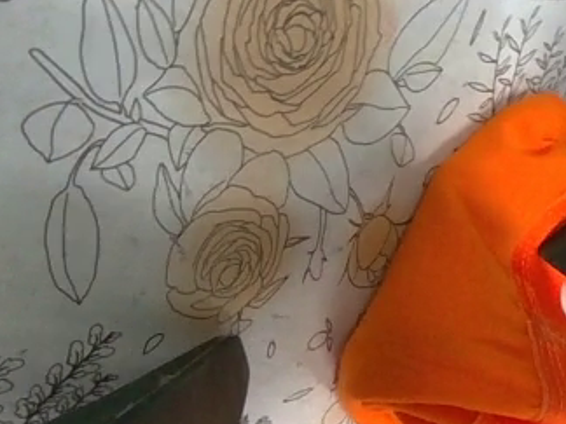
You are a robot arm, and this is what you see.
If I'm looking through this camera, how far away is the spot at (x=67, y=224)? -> around 4.8 inches
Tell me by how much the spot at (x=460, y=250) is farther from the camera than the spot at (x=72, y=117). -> around 1.7 inches
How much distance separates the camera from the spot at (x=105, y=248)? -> around 5.0 inches
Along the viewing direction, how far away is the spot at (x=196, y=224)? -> around 5.4 inches
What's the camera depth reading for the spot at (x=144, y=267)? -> around 5.3 inches
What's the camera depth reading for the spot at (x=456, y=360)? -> around 5.7 inches
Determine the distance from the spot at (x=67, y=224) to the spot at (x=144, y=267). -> around 0.7 inches
